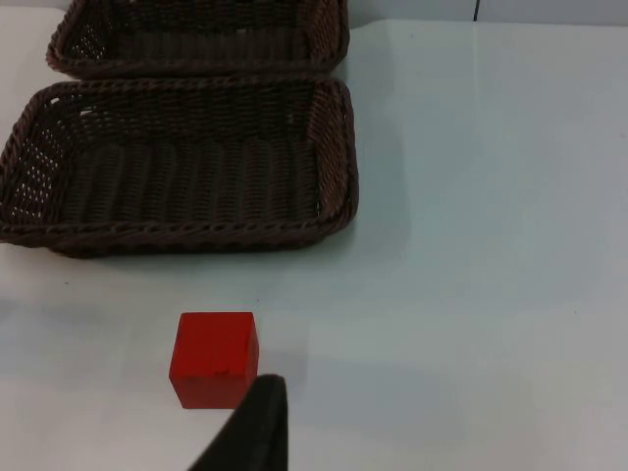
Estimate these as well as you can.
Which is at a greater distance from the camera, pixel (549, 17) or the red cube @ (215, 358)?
pixel (549, 17)

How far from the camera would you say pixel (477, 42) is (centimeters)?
68.0

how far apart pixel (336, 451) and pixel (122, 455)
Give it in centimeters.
14.0

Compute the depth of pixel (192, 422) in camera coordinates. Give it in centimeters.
40.6

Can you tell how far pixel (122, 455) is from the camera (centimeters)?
39.4

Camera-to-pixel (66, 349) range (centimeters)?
44.7

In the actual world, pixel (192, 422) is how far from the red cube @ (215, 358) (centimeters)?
5.6

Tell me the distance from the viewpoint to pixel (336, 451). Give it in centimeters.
38.9

